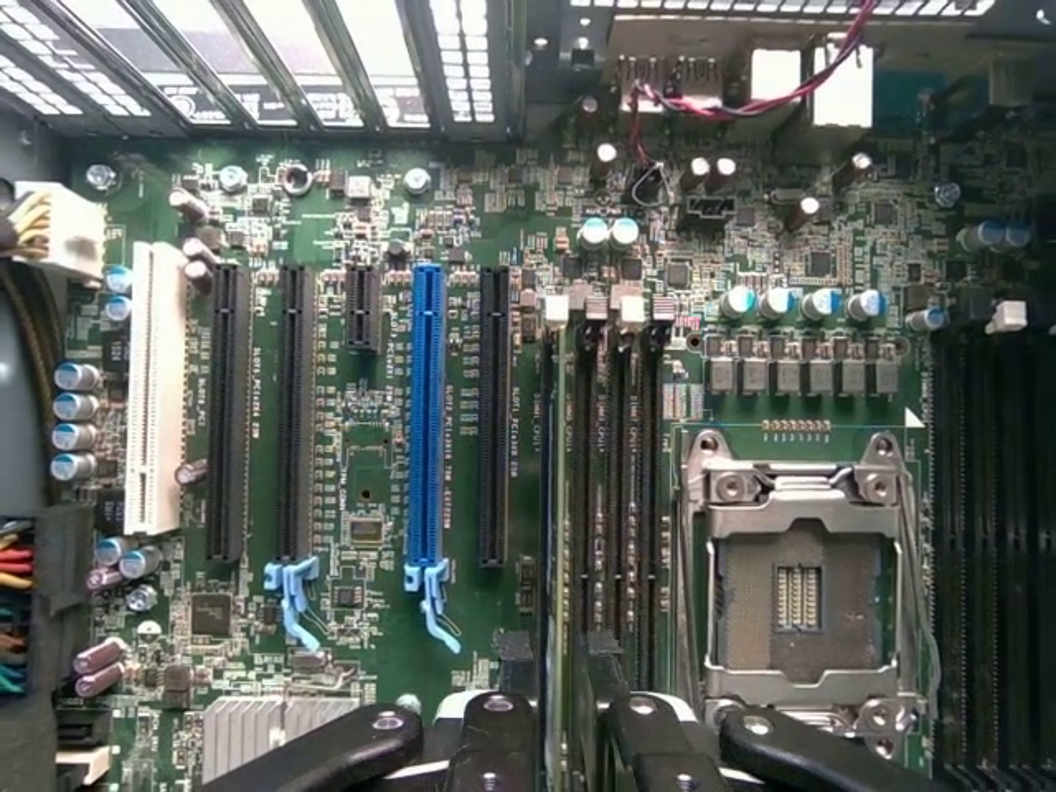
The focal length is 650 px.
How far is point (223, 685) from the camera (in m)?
0.202
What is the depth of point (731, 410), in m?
0.208
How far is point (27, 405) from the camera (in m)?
0.198
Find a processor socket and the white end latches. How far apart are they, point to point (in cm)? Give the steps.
Processor socket: at (791, 578), depth ≈ 20.5 cm
White end latches: at (556, 307), depth ≈ 18.8 cm
Offset in the image plane ≈ 11.2 cm
Depth offset = 20.5 - 18.8 = 1.7 cm
Straight-line distance = √(offset in the image plane² + depth offset²) = √(11.2² + 1.7²) = 11.3 cm
